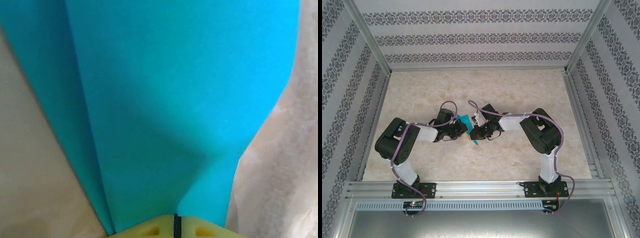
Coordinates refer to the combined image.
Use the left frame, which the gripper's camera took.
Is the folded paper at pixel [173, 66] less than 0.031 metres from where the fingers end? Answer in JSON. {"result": false}
